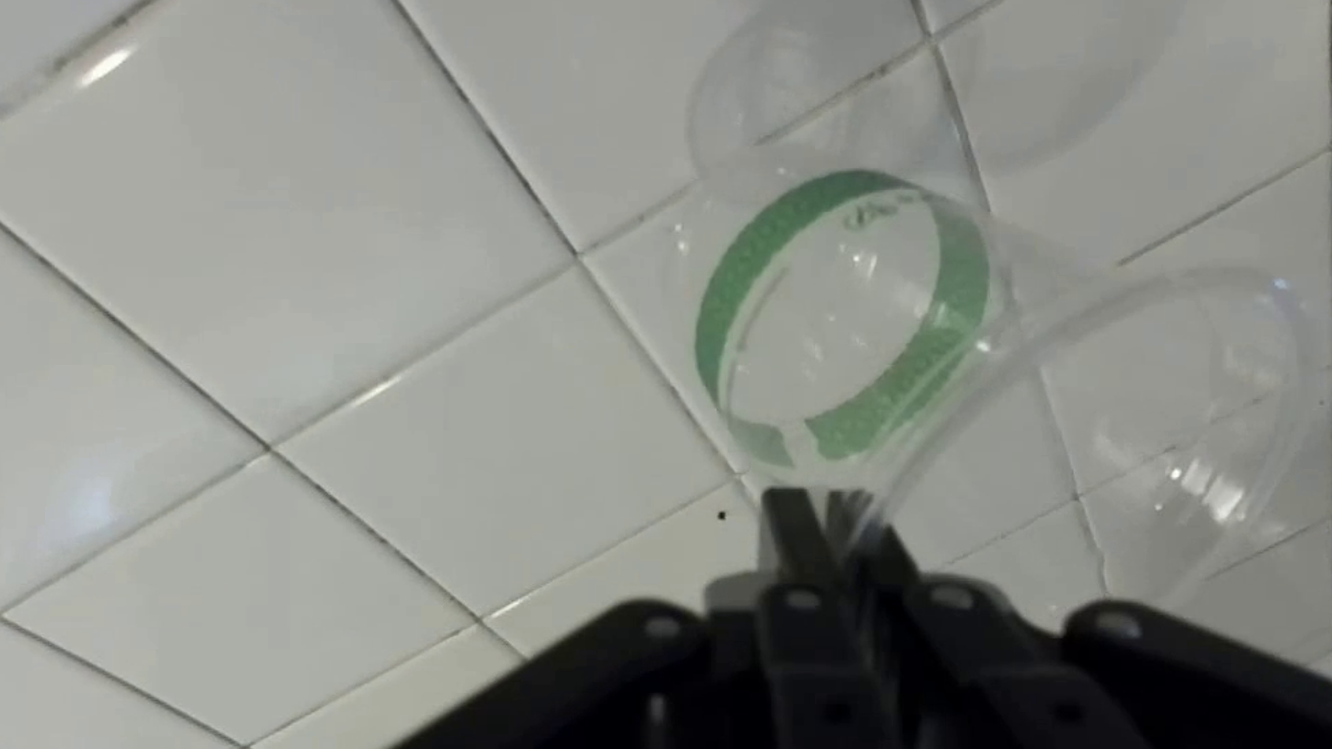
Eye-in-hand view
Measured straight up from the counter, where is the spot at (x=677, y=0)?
0.0 centimetres
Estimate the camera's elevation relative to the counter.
24.9 centimetres
